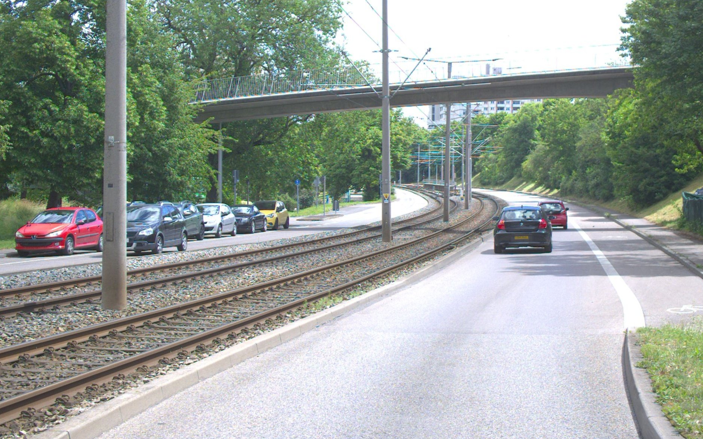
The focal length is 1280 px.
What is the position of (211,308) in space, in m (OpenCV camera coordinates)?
(-2.13, 1.34, 19.50)

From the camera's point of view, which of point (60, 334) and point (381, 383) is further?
point (60, 334)

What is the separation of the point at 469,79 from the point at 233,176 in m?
15.2

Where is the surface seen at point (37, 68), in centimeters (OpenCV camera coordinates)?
(-1112, -532, 4538)

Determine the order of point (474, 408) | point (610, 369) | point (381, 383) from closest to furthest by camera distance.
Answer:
point (474, 408) → point (381, 383) → point (610, 369)

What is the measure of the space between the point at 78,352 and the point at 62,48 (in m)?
32.5

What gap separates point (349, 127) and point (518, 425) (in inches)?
2770

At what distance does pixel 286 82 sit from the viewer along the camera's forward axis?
79.2 metres

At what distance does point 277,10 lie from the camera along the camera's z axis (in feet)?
243

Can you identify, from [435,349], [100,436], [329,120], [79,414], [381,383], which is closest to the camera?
[100,436]

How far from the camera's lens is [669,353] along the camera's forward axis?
10.9 metres

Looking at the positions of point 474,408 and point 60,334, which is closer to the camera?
point 474,408

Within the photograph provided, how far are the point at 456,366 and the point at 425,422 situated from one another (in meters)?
2.92

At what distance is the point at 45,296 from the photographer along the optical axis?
21.5 meters

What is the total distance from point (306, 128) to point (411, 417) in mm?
65201

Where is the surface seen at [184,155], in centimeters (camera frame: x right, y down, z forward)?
(-752, -287, 5757)

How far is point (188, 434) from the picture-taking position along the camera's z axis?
827cm

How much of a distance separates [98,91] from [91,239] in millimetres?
9792

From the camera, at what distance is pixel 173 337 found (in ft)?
51.6

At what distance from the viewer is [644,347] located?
12003mm

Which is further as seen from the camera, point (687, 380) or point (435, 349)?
point (435, 349)

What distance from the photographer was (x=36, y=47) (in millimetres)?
44735

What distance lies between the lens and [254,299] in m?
21.8
